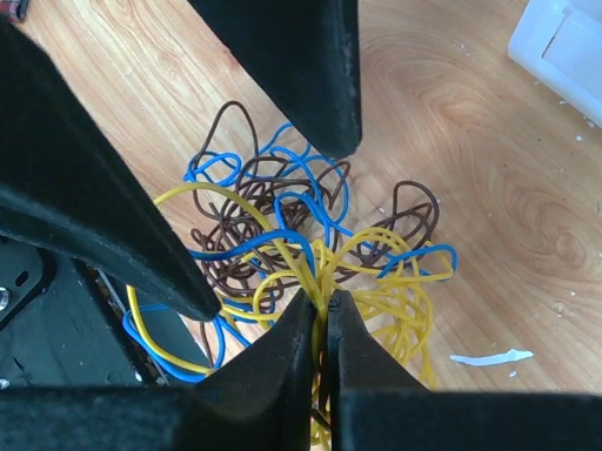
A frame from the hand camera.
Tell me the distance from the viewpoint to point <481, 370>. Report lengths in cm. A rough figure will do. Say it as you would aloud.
Twenty-one centimetres

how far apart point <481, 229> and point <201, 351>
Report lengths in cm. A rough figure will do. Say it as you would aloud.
Sixteen centimetres

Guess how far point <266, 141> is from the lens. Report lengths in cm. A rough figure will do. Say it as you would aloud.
Twenty-seven centimetres

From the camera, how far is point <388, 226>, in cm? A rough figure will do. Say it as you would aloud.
Twenty-three centimetres

